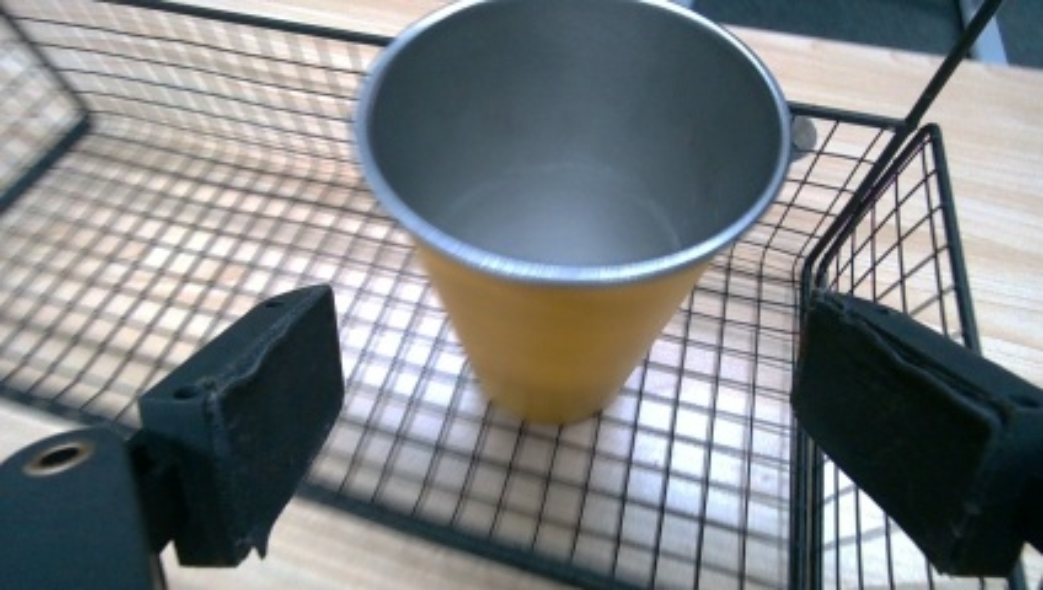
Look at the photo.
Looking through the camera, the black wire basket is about 261 mm away.
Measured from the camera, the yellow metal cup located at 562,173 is 152 mm away.
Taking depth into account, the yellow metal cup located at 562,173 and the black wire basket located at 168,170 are 216 mm apart.
